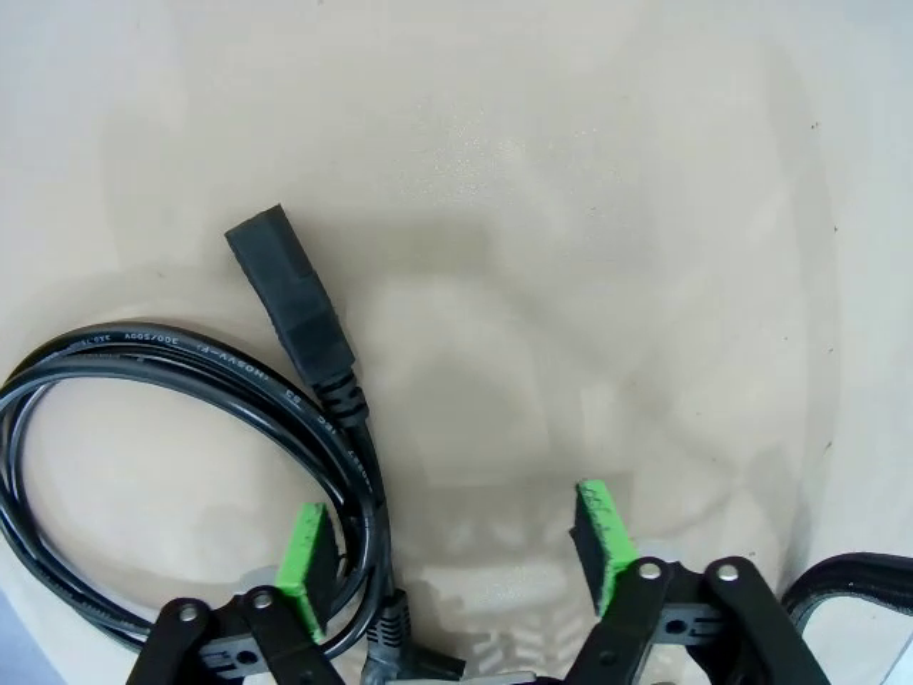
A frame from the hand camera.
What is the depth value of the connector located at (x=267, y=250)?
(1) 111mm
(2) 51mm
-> (1) 111mm
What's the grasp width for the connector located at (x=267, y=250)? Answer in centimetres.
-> 1.4cm.
